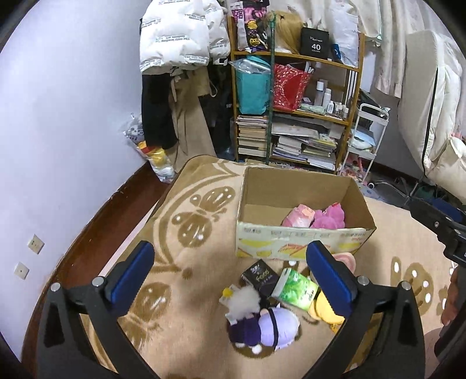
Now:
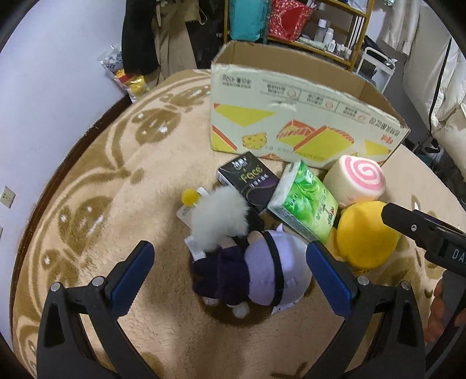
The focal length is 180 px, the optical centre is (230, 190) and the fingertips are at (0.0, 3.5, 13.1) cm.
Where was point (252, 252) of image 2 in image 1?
[262, 319]
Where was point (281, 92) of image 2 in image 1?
[279, 234]
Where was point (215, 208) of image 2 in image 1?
[243, 300]
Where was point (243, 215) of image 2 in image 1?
[258, 302]
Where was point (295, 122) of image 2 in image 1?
[289, 244]
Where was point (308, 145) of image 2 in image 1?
[299, 252]
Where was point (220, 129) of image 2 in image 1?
[242, 249]
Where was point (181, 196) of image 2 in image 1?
[222, 291]
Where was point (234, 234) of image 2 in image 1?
[253, 311]
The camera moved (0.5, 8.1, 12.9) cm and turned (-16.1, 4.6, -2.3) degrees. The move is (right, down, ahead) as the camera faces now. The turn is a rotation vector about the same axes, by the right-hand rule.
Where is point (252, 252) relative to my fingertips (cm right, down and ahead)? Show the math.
In image 1: (262, 319)
Lens distortion: too large to triangulate
Depth by eye ~ 13.6 cm
Right of the camera ~ 1.8 cm
Down from the camera ~ 4.9 cm
Offset = (right, down, depth) - fingertips = (1.8, 4.9, 13.6) - (0.0, 3.5, 13.1) = (1.8, 1.4, 0.5) cm
Between the fingers? maybe
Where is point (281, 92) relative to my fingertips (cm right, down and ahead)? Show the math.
In image 1: (279, 234)
Lens distortion: too large to triangulate
Depth by eye ~ 13.8 cm
Right of the camera ~ 4.5 cm
Down from the camera ~ -8.6 cm
Offset = (right, down, depth) - fingertips = (4.5, -8.6, 13.8) - (0.0, 3.5, 13.1) = (4.5, -12.1, 0.7) cm
Between the fingers? no
